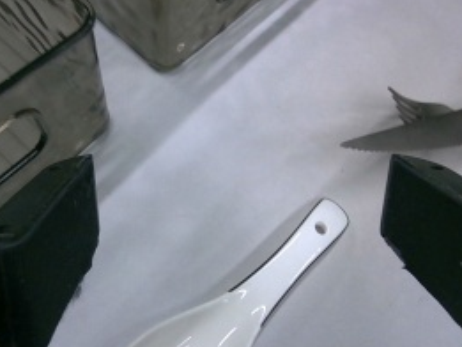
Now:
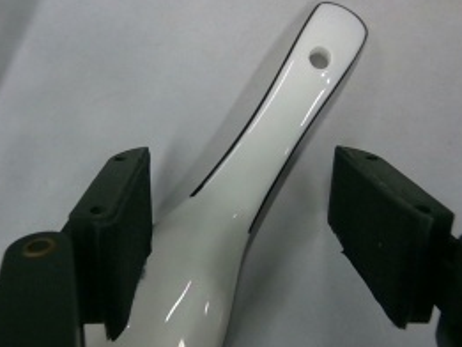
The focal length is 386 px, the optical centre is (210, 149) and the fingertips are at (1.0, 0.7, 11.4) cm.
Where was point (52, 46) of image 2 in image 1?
[158, 175]
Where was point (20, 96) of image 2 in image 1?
[127, 198]
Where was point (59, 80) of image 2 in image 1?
[156, 196]
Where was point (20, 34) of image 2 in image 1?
[140, 162]
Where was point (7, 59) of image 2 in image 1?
[127, 173]
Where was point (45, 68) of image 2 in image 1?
[149, 186]
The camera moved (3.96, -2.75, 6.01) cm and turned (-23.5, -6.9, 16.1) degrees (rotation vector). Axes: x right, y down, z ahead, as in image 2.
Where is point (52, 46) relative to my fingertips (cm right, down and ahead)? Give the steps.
In image 1: (158, 175)
Lens distortion: small
Without the rotation = (158, 175) rotated by (23.5, 6.9, -16.1) degrees = (190, 21)
Shift in x = 190 - 52 = 138 px
Pixels from centre = 190 - 210 = -20 px
Depth = (focal length · move right - pixels from centre · move ahead) / shift = (386 · 3.96 - (-20) · 6.01) / 138 = (1528.56 - (-120.2)) / 138 = 1648.76 / 138 = 11.9 cm
Right of the camera = (x - centre x) · depth / focal length = (52 - 210) · 11.9 / 386 = -4.9 cm
Down from the camera = (y - centre y) · depth / focal length = (46 - 149) · 11.9 / 386 = -3.2 cm
Offset = (right, down, depth) - fingertips = (-4.9, -3.2, 11.9) - (1.0, 0.7, 11.4) = (-5.9, -3.9, 0.5) cm
Between the fingers? no
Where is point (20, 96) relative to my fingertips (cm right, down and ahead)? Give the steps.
In image 1: (127, 198)
Lens distortion: small
Without the rotation = (127, 198) rotated by (23.5, 6.9, -16.1) degrees = (168, 54)
Shift in x = 168 - 20 = 148 px
Pixels from centre = 168 - 210 = -42 px
Depth = (focal length · move right - pixels from centre · move ahead) / shift = (386 · 3.96 - (-42) · 6.01) / 148 = (1528.56 - (-252.42)) / 148 = 1780.98 / 148 = 12.0 cm
Right of the camera = (x - centre x) · depth / focal length = (20 - 210) · 12.0 / 386 = -5.9 cm
Down from the camera = (y - centre y) · depth / focal length = (96 - 149) · 12.0 / 386 = -1.6 cm
Offset = (right, down, depth) - fingertips = (-5.9, -1.6, 12.0) - (1.0, 0.7, 11.4) = (-6.9, -2.3, 0.6) cm
Between the fingers? no
